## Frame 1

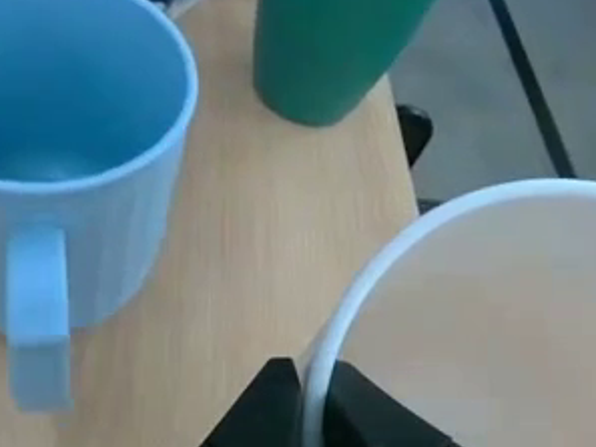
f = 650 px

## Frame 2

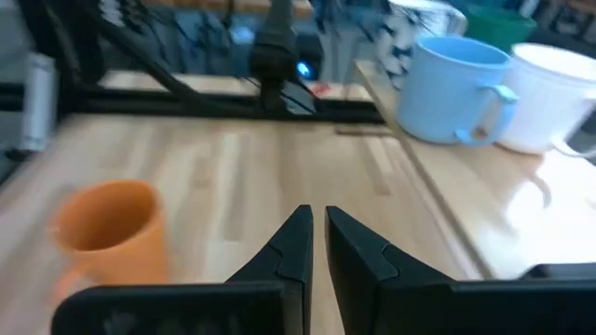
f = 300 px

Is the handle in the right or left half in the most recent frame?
Right.

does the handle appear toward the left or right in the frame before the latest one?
Left.

